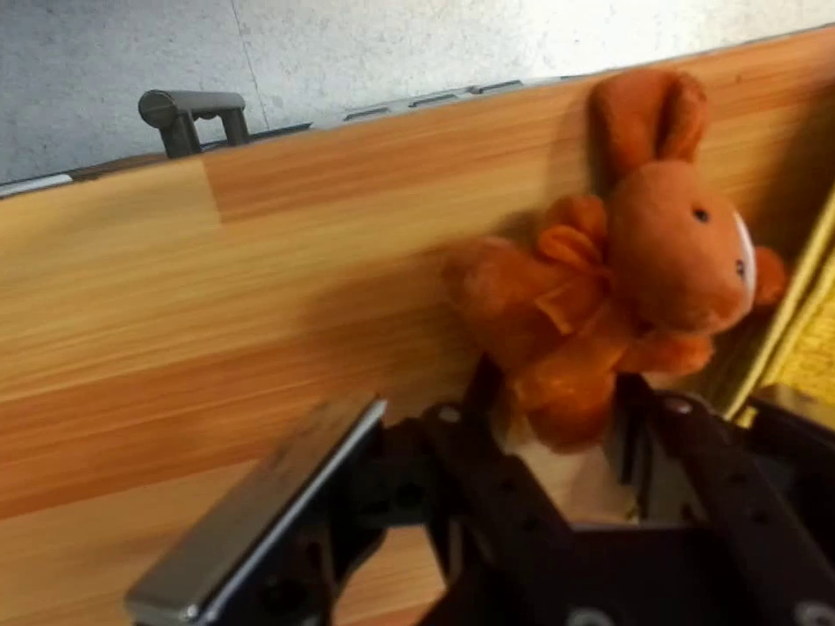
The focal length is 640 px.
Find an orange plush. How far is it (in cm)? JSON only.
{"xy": [644, 272], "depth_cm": 13.2}
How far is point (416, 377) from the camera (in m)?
0.166
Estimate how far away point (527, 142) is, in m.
0.154
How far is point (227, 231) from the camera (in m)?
0.149
